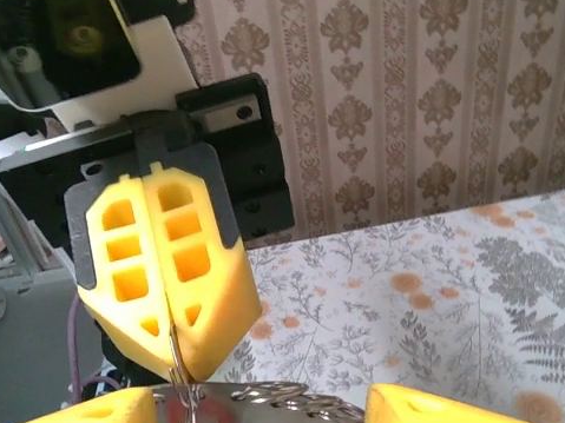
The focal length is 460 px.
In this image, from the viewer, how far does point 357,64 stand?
0.69 meters

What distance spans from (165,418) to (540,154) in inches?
33.14

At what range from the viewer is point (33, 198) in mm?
164

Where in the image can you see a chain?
(277, 392)

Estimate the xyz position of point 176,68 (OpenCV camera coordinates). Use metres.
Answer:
(-0.038, -0.051, 0.166)

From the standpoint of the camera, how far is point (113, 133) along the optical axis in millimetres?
161

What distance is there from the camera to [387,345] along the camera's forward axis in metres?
0.53

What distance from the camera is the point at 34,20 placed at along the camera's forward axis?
0.11 meters

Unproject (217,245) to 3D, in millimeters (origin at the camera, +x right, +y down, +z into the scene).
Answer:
(-19, 10, 134)

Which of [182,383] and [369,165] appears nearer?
[182,383]

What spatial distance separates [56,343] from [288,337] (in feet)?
1.04

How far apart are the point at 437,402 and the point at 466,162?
2.536 feet

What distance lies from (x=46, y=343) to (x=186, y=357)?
578 mm

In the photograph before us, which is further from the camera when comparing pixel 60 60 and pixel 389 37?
pixel 389 37

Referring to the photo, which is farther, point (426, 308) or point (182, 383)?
point (426, 308)

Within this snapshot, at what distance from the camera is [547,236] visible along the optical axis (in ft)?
2.16

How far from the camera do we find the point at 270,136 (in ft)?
0.62

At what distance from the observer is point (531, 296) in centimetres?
56.3
